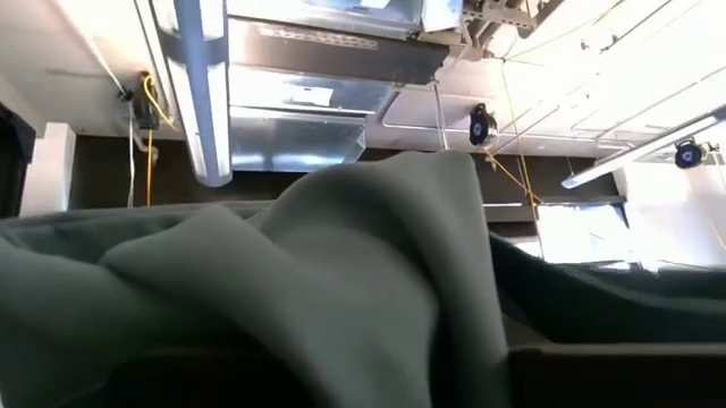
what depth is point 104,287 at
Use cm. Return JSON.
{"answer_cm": 6.6}
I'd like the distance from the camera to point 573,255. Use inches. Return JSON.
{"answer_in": 135.9}
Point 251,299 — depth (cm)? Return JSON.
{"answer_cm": 6.1}
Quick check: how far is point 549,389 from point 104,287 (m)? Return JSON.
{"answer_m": 0.072}
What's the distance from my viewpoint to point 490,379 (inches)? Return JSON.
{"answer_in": 1.9}
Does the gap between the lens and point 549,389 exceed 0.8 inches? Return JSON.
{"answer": true}
